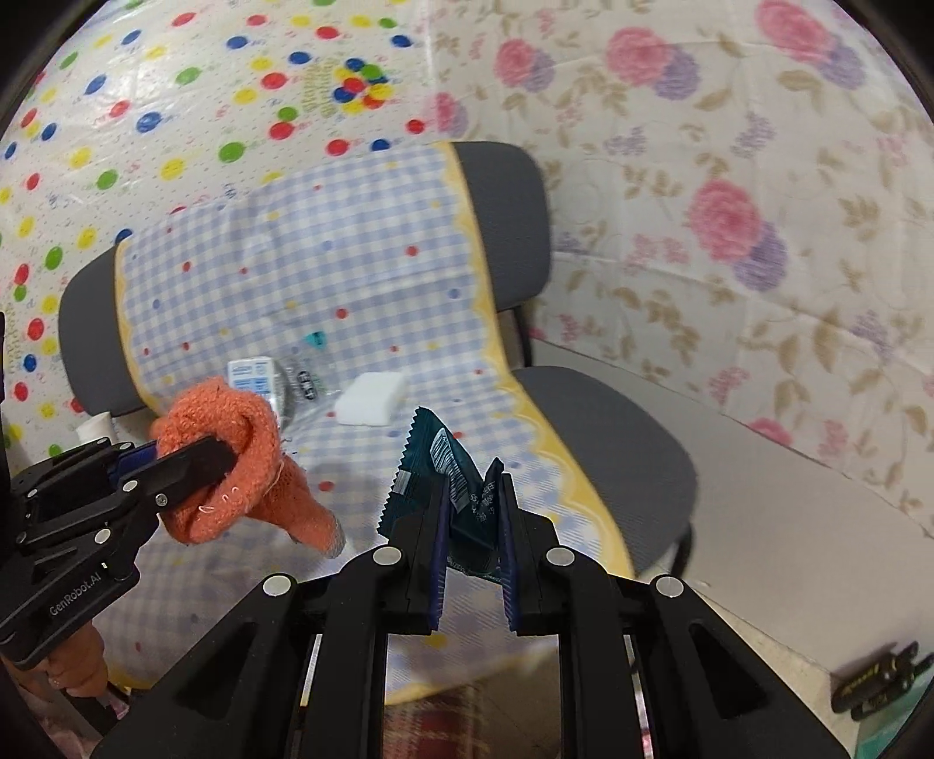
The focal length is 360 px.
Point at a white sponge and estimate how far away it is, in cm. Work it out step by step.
Pixel: (371, 399)
Endpoints: (338, 399), (401, 399)
Apparent size = 401 - 338 = 63 px
Actual size ≈ 8.0 cm
Depth = focal length * actual size / apparent size = 360 * 8.0 / 63 = 45.7 cm
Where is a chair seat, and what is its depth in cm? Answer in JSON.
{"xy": [643, 475], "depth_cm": 29.6}
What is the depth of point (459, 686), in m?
0.22
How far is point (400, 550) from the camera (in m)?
0.08
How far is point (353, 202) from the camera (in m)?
0.43
